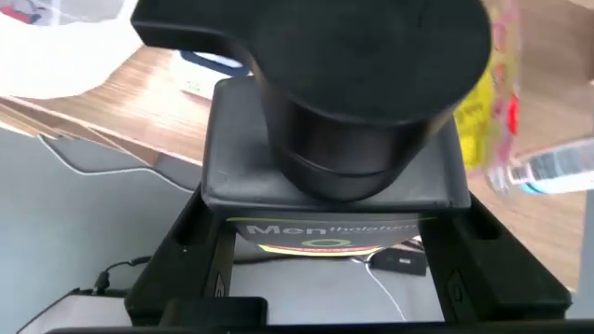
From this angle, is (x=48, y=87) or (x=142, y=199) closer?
(x=48, y=87)

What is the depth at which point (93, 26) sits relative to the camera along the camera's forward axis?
1.075 ft

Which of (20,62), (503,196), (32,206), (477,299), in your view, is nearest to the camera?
(477,299)

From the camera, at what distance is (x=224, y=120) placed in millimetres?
82

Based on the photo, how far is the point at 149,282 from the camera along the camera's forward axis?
0.07 meters

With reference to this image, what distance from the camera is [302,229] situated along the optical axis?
0.10 metres

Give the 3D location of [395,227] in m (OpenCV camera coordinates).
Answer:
(0.030, 0.018, 0.093)

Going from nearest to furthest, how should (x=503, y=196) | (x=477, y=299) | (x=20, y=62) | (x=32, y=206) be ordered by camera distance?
(x=477, y=299)
(x=20, y=62)
(x=503, y=196)
(x=32, y=206)

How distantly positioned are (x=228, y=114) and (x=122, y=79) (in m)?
0.38

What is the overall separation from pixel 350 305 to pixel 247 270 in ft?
1.25

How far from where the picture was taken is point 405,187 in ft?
0.26

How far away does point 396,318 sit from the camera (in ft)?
3.53

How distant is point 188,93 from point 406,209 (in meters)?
0.38

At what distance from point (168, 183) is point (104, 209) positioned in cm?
20.6

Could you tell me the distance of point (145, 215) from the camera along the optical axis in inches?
38.36

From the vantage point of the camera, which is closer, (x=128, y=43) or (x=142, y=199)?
(x=128, y=43)

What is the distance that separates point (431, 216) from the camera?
8.4 centimetres

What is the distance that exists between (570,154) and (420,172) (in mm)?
379

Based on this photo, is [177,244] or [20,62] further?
[20,62]

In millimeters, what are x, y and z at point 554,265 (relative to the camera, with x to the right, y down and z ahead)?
(377, 144, 444)

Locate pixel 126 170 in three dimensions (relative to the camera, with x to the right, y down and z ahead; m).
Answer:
(-0.560, 0.011, 0.989)

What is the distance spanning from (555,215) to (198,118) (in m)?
0.54

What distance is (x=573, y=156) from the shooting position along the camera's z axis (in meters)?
0.34
